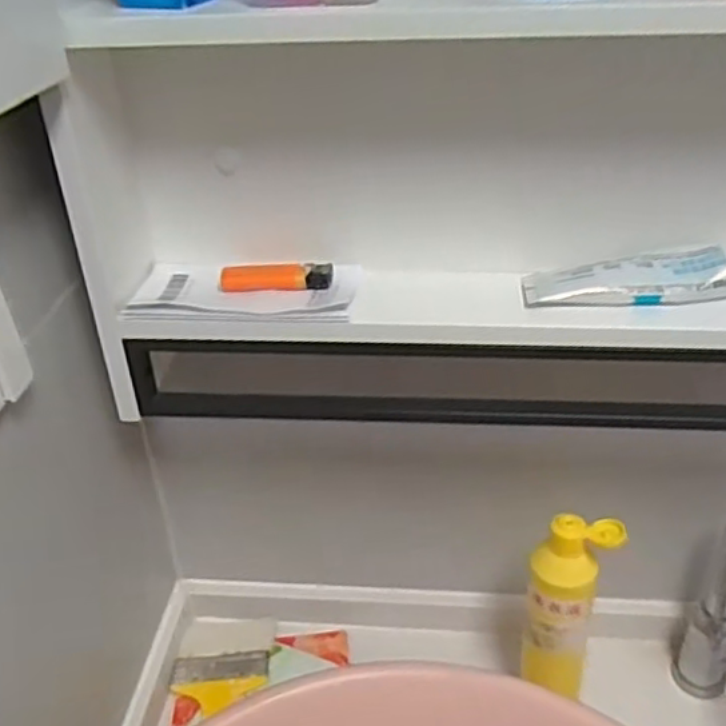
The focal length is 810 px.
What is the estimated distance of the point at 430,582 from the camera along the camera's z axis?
0.86m

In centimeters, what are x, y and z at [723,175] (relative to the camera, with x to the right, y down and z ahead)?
(34.3, -17.8, 77.3)

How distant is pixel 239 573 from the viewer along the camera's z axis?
2.724 feet

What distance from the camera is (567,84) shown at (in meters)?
0.79

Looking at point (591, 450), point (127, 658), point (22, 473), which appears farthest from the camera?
point (591, 450)

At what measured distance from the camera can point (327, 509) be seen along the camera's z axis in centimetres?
85.1

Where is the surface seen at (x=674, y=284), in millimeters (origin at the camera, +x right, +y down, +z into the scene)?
(211, -53, 549)

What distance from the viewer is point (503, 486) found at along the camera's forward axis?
33.40 inches

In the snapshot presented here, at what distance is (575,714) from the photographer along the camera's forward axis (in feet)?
1.75

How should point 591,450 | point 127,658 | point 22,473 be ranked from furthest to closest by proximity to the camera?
point 591,450 > point 127,658 > point 22,473

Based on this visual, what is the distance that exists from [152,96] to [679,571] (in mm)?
638

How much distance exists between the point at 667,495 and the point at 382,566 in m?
0.30

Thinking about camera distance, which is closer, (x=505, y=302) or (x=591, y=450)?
(x=505, y=302)

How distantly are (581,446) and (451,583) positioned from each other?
200 millimetres

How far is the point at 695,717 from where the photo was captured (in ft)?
2.44

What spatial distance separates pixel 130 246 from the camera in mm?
582

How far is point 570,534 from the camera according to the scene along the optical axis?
24.22 inches

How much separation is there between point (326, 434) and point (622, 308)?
380mm

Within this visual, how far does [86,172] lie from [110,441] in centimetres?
25.5

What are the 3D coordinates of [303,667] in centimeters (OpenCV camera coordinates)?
(-5.7, 29.1, 76.9)

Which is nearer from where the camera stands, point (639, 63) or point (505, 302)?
point (505, 302)

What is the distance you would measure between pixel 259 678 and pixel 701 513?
0.45 meters

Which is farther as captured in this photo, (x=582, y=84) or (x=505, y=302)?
(x=582, y=84)
